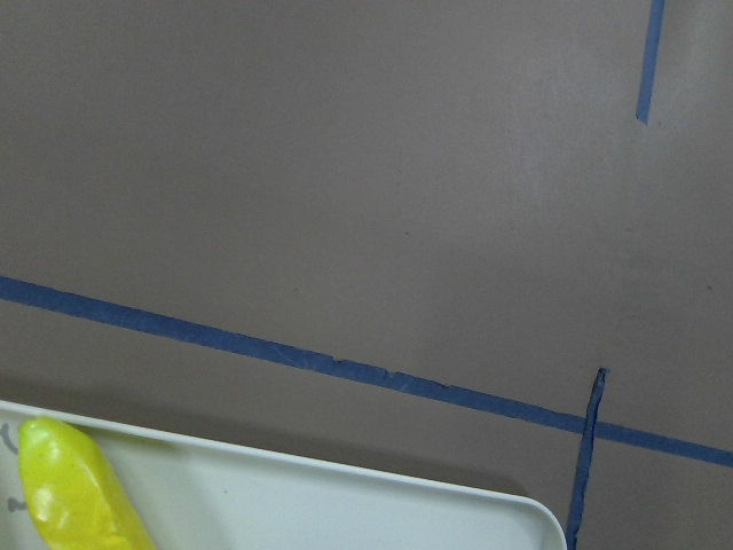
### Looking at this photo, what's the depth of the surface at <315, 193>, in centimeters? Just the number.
28.5

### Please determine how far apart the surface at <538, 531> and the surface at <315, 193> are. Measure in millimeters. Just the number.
226

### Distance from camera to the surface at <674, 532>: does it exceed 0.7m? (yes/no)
No

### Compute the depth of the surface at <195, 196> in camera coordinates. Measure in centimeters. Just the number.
26.7

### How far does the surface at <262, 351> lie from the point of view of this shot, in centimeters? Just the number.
27.0

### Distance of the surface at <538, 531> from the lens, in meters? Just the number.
0.300

